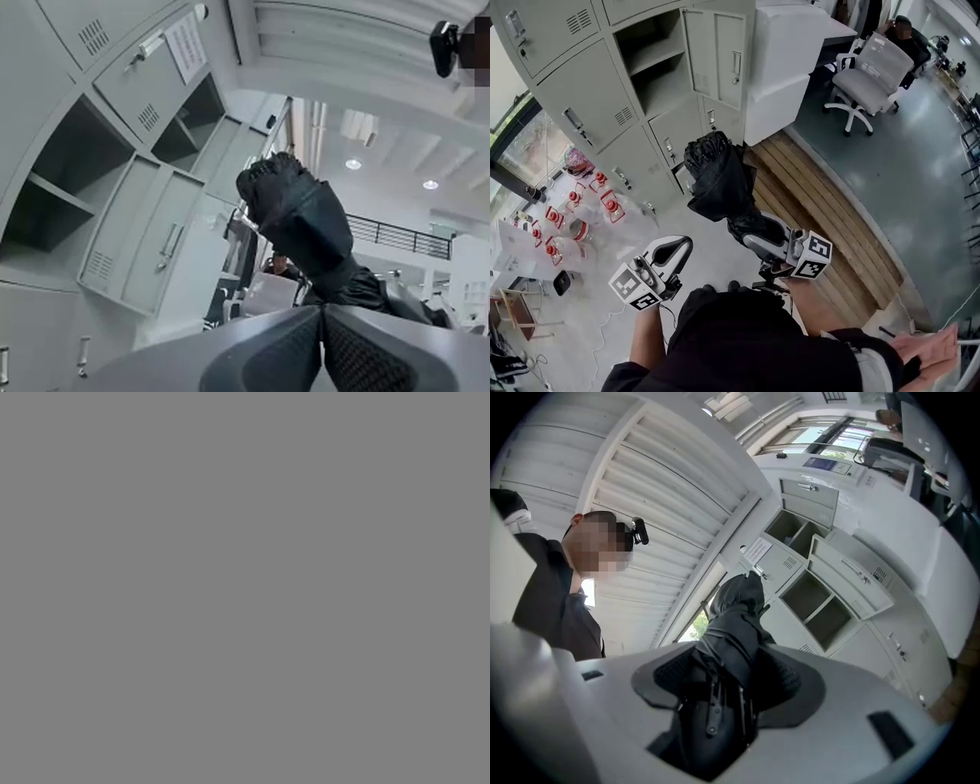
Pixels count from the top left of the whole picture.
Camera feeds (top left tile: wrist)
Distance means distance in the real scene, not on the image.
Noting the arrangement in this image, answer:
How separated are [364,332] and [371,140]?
5111 mm

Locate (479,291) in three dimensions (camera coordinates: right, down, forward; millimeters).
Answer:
(5635, 2479, 2780)

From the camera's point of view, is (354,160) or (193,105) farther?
(354,160)

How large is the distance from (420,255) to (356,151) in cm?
377.9

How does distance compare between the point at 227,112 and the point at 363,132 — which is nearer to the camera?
the point at 227,112

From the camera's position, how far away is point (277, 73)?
1.664 meters

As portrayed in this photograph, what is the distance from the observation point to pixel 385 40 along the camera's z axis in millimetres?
1115

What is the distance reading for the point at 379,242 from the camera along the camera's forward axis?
17.047 feet

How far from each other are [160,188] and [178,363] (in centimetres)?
64.5

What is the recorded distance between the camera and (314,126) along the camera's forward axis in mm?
4703

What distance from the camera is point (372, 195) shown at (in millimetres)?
5241

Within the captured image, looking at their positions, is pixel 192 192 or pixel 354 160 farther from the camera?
pixel 354 160

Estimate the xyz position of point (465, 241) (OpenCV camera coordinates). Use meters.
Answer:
(6.329, 1.329, 3.857)

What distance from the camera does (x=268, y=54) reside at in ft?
5.760

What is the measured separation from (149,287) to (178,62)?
2.336 ft

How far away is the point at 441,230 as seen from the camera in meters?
4.343

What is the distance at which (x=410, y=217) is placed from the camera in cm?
474.6
